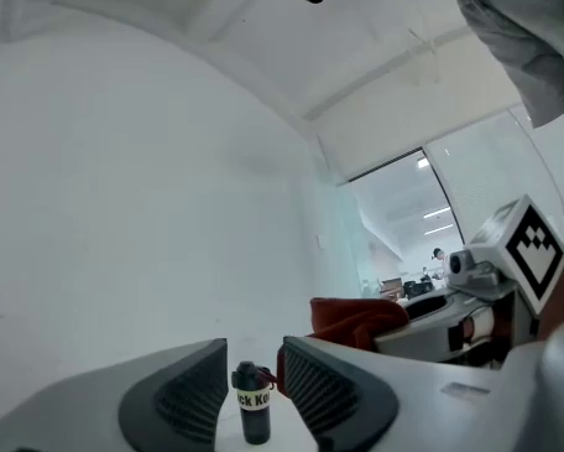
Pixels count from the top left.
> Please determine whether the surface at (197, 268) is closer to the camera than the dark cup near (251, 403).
No
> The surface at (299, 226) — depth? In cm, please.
112.8 cm
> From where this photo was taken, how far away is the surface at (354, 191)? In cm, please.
257.6 cm
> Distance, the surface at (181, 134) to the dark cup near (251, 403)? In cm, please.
94.6 cm
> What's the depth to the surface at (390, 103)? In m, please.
2.035 m
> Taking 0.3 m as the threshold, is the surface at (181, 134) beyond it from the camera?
Yes
